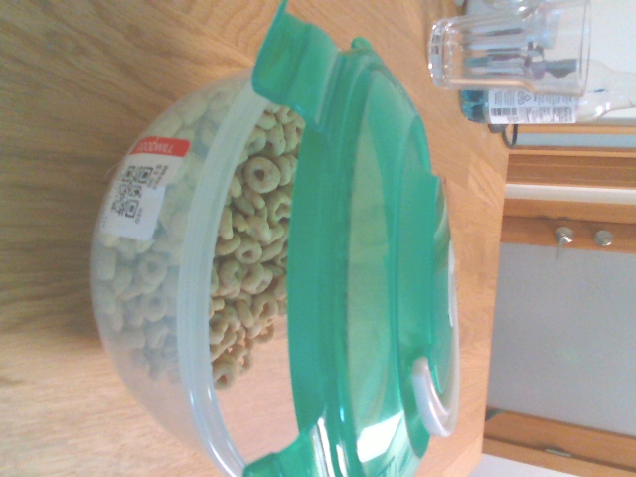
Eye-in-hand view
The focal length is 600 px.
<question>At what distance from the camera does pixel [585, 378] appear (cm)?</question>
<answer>207.8</answer>
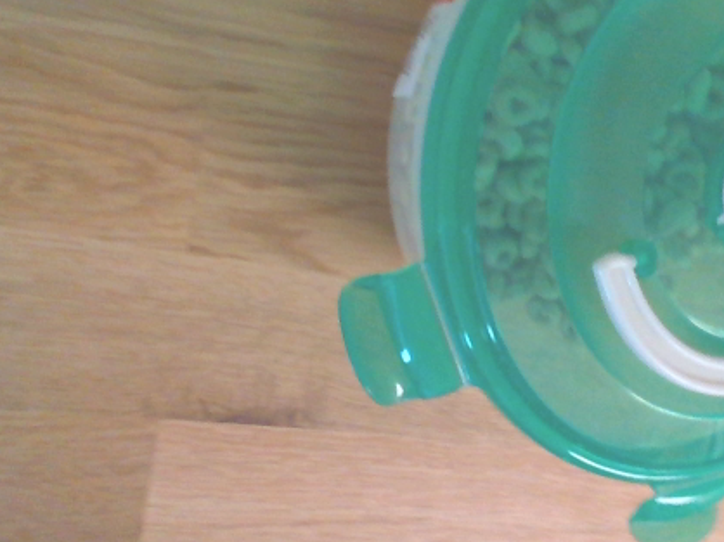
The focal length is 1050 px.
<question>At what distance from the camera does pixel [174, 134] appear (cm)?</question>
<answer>30.7</answer>
